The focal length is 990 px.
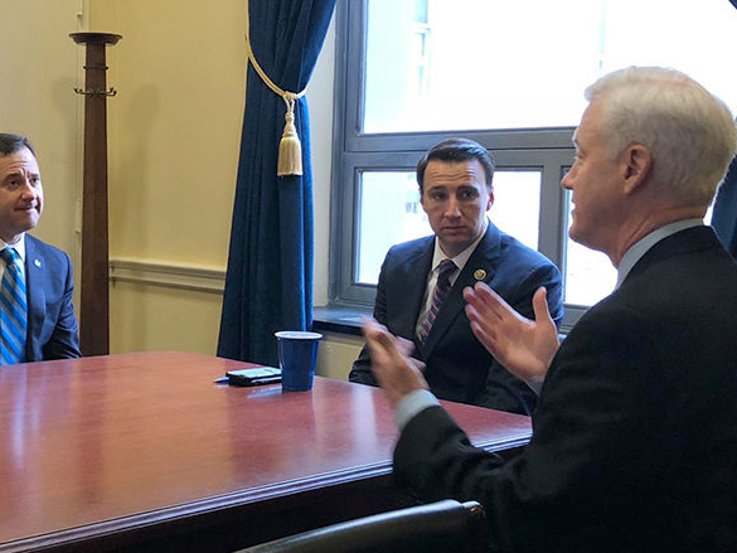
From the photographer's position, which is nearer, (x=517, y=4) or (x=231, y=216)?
(x=517, y=4)

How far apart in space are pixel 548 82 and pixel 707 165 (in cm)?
198

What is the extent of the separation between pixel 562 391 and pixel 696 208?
1.10ft

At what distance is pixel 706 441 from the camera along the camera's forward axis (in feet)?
3.82

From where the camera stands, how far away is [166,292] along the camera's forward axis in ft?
14.0

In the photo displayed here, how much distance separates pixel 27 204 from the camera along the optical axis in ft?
9.39

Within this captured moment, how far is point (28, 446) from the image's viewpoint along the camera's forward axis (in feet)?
5.10

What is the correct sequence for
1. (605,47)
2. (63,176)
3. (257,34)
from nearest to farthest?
(605,47)
(257,34)
(63,176)

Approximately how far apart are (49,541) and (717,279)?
0.87m

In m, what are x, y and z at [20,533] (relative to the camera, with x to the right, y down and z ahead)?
(-0.42, 0.31, 1.17)

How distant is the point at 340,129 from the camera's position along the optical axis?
149 inches

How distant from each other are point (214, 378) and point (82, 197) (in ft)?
8.08

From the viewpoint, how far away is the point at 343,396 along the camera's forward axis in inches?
81.3

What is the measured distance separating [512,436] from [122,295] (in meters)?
3.06

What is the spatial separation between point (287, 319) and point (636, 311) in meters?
2.31

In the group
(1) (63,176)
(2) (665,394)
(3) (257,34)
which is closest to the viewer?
(2) (665,394)

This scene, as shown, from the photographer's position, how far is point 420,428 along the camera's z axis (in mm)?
1392

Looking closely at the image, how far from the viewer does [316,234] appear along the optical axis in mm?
3749

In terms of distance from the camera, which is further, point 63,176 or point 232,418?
point 63,176

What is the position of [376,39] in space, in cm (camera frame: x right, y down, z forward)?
(3, -89, 371)

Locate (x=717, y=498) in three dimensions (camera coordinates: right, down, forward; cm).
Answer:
(41, 26, 116)

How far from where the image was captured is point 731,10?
2805mm

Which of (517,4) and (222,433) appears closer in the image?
(222,433)
